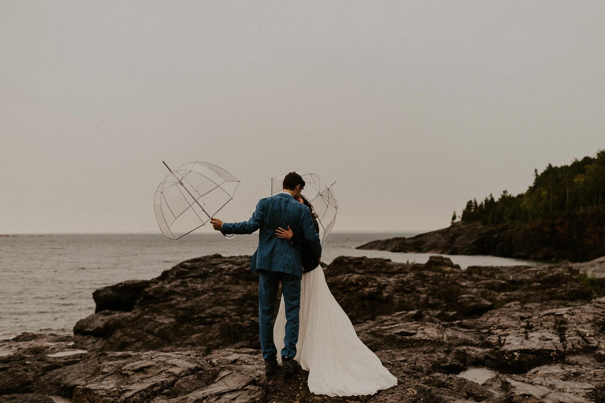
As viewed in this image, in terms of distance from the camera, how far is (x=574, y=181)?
78435 millimetres

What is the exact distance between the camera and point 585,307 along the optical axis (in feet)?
35.2

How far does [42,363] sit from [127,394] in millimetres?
6341

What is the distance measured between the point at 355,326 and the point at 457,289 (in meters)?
5.68

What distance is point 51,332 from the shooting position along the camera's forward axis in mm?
17166

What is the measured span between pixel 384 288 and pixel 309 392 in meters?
10.8

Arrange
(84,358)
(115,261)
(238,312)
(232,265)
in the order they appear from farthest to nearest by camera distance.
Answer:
(115,261), (232,265), (238,312), (84,358)

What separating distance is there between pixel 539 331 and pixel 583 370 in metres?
2.61

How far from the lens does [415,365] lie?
7604 millimetres

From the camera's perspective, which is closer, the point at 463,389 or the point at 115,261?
the point at 463,389

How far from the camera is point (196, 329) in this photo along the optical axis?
12.8 meters

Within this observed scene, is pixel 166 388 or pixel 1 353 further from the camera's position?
pixel 1 353

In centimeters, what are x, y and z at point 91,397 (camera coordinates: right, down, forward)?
(-279, 259, 532)

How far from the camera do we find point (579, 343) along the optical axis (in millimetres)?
8067

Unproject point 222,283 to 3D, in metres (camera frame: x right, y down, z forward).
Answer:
(-3.28, 3.36, 16.43)

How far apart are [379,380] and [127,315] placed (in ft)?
36.9

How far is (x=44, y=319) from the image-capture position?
20.8 meters

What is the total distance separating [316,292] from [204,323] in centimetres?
883

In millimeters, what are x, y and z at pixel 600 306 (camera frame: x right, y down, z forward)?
(8212, 2886, 10917)

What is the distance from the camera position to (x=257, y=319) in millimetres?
13225

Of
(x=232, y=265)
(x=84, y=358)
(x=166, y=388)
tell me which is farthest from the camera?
(x=232, y=265)

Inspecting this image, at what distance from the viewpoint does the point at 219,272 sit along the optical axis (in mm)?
17922

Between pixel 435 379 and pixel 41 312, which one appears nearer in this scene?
pixel 435 379
